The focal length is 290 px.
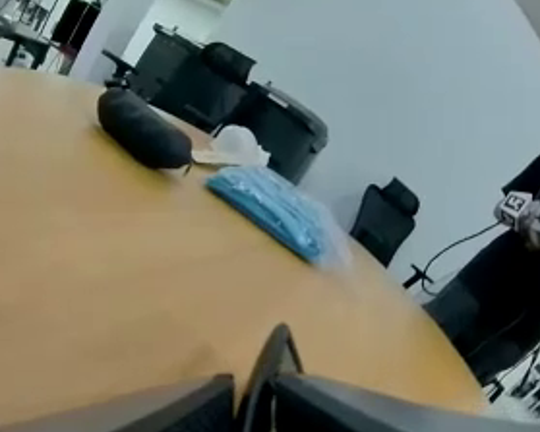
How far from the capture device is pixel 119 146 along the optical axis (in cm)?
33.6

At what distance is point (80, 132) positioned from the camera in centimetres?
30.1

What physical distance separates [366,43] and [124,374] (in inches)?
100.75

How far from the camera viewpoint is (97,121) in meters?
0.367

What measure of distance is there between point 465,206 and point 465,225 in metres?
0.148

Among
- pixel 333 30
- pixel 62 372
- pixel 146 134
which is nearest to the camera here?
pixel 62 372

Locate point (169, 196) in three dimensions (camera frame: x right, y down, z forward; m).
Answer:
(-0.111, -0.022, 0.312)

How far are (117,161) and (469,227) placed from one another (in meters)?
2.403

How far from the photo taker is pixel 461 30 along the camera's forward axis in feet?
6.045

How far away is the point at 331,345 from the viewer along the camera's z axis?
0.858 ft

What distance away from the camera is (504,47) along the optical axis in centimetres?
176.3

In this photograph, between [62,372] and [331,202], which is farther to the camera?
[331,202]

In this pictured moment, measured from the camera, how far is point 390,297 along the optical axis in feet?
1.852

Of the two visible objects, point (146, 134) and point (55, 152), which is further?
point (146, 134)

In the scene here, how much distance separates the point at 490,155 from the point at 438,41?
3.134ft

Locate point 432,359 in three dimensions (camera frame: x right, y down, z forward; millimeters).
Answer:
(271, 234, 417)

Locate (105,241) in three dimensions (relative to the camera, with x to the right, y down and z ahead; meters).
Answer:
(-0.116, 0.017, 0.189)

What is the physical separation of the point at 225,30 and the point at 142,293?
2.864 m

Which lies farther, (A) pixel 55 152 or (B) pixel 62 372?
(A) pixel 55 152

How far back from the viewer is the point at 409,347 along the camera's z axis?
0.394 m

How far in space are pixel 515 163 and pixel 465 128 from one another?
0.482 meters

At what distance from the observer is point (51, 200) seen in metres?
0.182

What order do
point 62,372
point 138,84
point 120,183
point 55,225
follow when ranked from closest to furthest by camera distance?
point 62,372 < point 55,225 < point 120,183 < point 138,84
